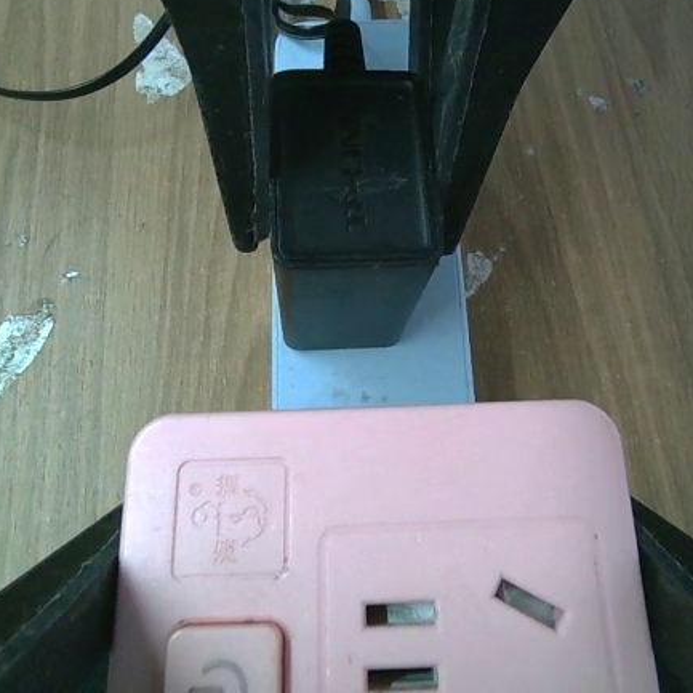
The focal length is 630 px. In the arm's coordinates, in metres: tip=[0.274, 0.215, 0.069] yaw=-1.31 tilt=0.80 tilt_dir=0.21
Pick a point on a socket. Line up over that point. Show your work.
Socket: pixel (445, 549)
Where the gripper would land: (381, 526)
Error right in the picture ≈ 0.006 m
Error up in the picture ≈ -0.003 m
Picture right, in the arm's axes = (cos(yaw), sin(yaw)) = (cos(-1.31), sin(-1.31)) = (0.258, -0.966)
Picture up, in the arm's axes = (-sin(yaw), cos(yaw)) = (0.966, 0.258)
Move = error right × picture right + error up × picture up = 0.006 × (0.258, -0.966) + (-0.003) × (0.966, 0.258) = (-0.001, -0.007) m
New position = tip + move = (0.274, 0.215) + (-0.001, -0.007) = (0.273, 0.208) m
Distance to move = √((-0.001)² + (-0.007)²) = 0.007 m
Lined up before moving (within 0.02 m)? 0.007 < 0.02, so yes
